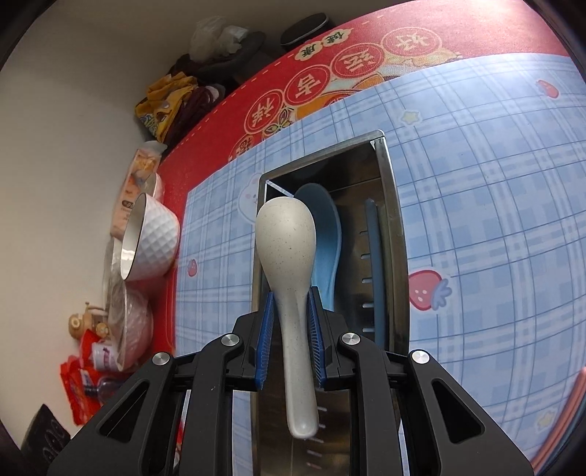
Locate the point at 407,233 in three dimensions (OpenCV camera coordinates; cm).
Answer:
(7.4, -0.6, 12.9)

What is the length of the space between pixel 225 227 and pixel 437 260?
215mm

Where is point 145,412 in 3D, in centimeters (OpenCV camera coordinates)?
(-4.1, 4.8, 4.1)

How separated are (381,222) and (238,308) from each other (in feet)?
0.488

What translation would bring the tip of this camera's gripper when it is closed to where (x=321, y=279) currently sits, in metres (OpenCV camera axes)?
(0.021, -0.012, 0.020)

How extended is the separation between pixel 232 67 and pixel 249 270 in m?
0.782

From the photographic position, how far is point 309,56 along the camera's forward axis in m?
0.244

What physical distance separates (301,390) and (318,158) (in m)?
0.135

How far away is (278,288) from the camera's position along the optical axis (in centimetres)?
11.9

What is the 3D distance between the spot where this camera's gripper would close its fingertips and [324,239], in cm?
5.0

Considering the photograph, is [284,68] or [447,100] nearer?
[447,100]

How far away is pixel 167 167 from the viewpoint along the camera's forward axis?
49.1cm

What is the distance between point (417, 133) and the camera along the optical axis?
0.134 metres

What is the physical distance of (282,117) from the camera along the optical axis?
0.239 metres

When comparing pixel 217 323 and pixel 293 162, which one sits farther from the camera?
pixel 217 323

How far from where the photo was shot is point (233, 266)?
0.741 feet

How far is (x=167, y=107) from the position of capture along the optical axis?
0.552m

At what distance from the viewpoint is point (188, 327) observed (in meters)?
0.261

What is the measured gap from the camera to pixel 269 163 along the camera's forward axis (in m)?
0.228

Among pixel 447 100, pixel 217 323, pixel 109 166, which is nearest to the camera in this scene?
pixel 447 100

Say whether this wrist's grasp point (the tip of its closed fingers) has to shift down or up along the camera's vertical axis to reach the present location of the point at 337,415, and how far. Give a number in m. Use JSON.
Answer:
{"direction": "down", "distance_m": 0.084}

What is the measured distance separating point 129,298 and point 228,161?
264mm

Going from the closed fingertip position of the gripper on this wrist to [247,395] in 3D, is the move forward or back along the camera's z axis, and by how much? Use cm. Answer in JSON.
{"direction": "forward", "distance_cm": 4.6}

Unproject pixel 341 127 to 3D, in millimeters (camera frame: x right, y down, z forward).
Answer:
(47, -103, 180)

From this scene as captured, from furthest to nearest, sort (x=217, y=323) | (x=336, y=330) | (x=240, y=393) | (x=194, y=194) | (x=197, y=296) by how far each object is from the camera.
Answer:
1. (x=194, y=194)
2. (x=197, y=296)
3. (x=217, y=323)
4. (x=240, y=393)
5. (x=336, y=330)

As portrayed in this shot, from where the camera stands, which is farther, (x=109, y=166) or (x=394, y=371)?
(x=109, y=166)

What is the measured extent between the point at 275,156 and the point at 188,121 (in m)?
0.500
